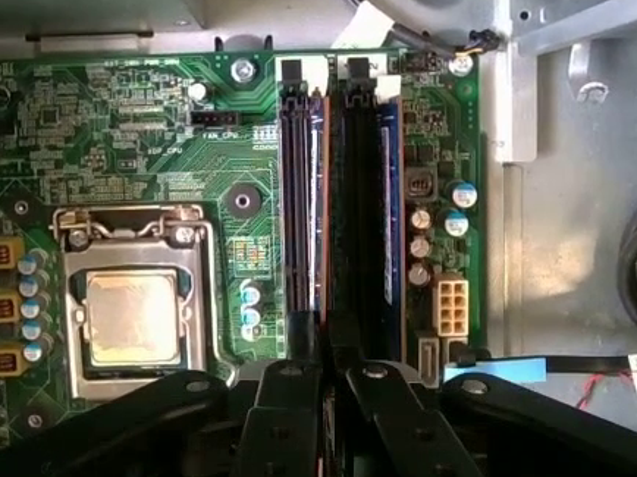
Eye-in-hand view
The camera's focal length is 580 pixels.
### which way must the square silver processor socket at pixel [131, 304] travel sideways to end up centred in the photo?
right

### Is the square silver processor socket at pixel [131, 304] more than 1.3 centimeters wide from edge to edge?
yes

